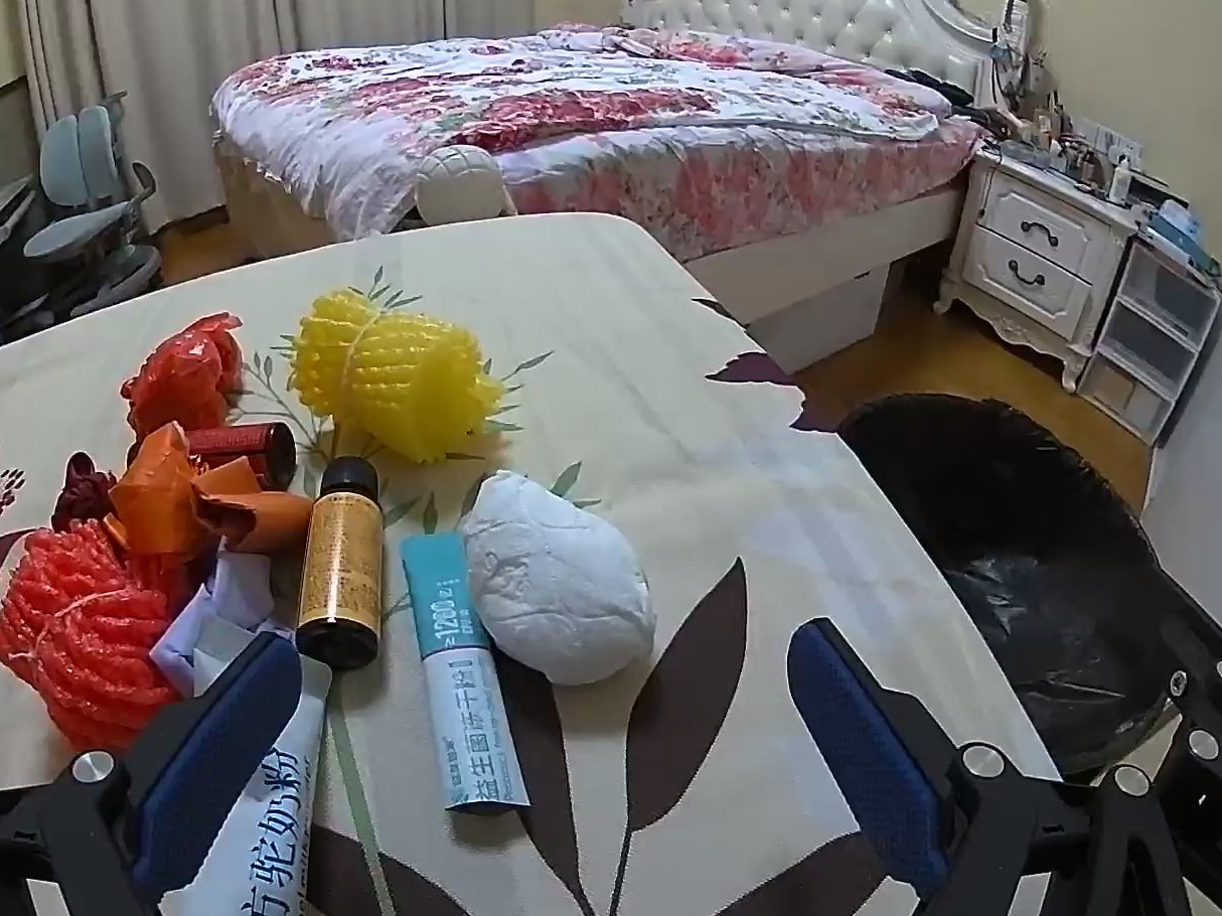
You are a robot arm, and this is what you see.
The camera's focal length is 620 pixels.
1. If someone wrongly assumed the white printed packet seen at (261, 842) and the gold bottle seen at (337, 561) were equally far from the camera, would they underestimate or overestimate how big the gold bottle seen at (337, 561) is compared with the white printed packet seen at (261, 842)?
Underestimate.
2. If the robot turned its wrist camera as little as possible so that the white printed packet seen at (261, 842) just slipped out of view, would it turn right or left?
Right.
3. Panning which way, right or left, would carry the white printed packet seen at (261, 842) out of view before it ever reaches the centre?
Right.
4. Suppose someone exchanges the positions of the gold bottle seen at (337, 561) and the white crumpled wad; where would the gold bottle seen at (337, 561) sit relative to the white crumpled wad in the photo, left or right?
Right.
